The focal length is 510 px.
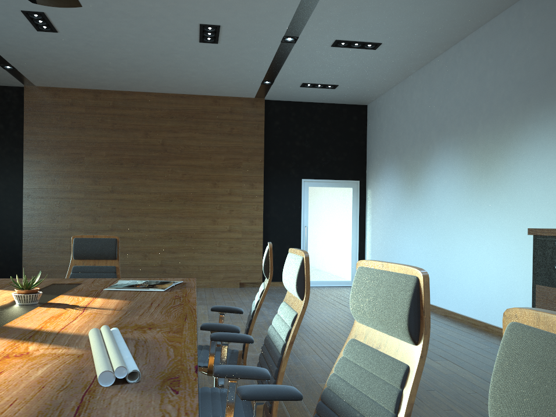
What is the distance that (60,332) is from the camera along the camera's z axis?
1.99 meters

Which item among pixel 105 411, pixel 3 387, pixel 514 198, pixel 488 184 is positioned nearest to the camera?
pixel 105 411

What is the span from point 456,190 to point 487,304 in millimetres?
1610

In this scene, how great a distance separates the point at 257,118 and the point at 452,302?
522cm

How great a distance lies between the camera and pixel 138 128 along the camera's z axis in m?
9.78

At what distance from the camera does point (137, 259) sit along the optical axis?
31.8 ft

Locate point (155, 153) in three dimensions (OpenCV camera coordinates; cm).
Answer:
(-233, -105, 981)

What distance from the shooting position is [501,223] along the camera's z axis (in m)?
5.88

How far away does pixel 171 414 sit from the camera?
1.15 meters

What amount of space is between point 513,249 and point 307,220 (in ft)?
16.8

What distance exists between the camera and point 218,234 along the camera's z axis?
9959 millimetres

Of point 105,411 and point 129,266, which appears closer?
point 105,411

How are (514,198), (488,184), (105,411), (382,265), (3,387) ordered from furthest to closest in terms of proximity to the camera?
(488,184), (514,198), (382,265), (3,387), (105,411)

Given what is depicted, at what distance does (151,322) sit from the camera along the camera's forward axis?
2.22 metres

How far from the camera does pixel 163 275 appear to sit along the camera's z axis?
9.77 metres

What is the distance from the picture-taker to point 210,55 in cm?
767

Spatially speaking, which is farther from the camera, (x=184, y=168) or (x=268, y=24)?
(x=184, y=168)

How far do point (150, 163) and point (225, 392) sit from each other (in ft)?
25.8

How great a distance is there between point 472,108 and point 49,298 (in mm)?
5559

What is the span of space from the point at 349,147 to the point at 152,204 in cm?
408

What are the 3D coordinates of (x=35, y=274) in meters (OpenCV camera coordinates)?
(-4.45, 1.21, 9.40)

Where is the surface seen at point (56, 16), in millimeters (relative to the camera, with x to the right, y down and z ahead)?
(-2681, -2316, 6317)

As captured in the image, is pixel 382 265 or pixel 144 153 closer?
pixel 382 265
